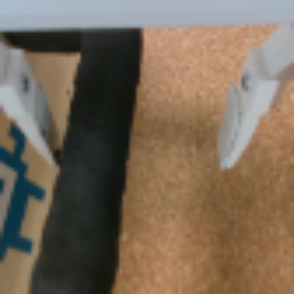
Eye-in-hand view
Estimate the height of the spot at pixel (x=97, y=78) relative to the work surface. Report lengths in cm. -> 15.8
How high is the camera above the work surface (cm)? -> 28.5
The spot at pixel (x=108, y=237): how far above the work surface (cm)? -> 15.2
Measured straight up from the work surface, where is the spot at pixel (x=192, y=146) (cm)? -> 0.0
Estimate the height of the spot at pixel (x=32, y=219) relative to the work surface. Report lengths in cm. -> 8.2
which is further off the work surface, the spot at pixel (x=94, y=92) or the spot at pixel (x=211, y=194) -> spot at pixel (x=94, y=92)
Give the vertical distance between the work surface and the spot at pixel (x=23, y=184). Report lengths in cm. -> 9.9
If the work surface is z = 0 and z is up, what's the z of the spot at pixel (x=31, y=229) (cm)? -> 8.1
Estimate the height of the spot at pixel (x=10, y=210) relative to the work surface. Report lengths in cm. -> 10.4
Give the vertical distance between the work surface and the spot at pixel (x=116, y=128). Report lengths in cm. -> 15.4
